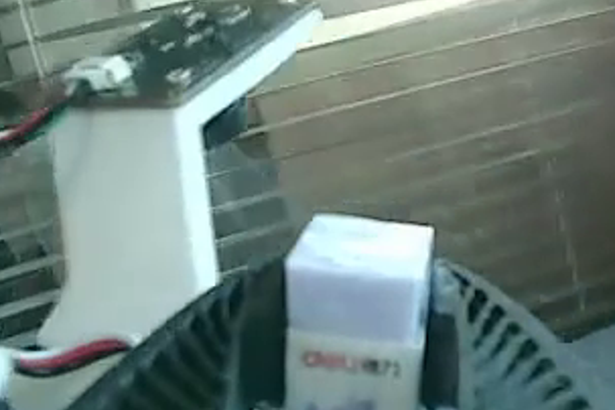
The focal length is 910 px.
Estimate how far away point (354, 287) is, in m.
0.111
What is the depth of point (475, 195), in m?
0.682
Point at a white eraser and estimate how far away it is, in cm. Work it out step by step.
Position in the image: (354, 392)
Opposite edges: (285, 404), (419, 407)
Size in the image = sqrt((419 - 285)**2 + (407 - 404)**2) = 134 px
True size ~ 1.7 cm
Distance = focal length * true size / size in the image = 910 * 1.7 / 134 = 11.5 cm
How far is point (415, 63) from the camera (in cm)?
66.4
